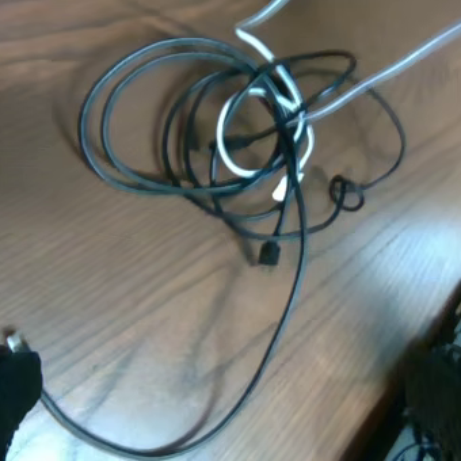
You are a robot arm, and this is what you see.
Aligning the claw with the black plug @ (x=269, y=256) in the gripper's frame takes 3.3 centimetres to the right and 11.3 centimetres down.
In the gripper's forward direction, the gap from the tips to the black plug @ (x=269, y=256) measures 23.6 centimetres.
